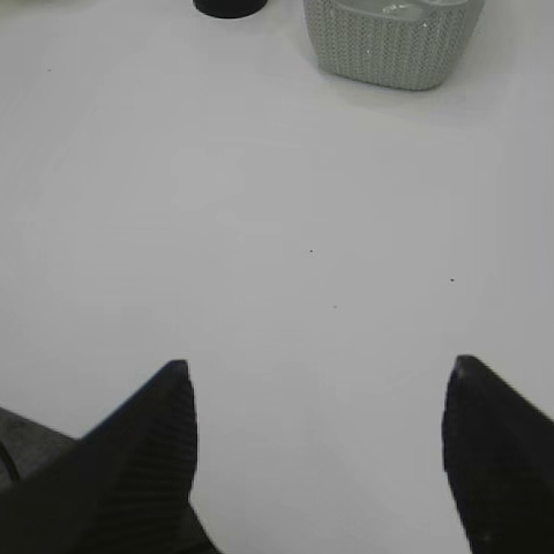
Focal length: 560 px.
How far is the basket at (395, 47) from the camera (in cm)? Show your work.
Actual size ≈ 13.2 cm
Edges: (312, 45), (466, 45)
Size in the image = 466 - 312 = 154 px
Distance = focal length × actual size / size in the image = 560 × 13.2 / 154 = 48.0 cm
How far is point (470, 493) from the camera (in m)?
0.104
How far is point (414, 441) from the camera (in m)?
0.328
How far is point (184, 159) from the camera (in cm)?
45.9
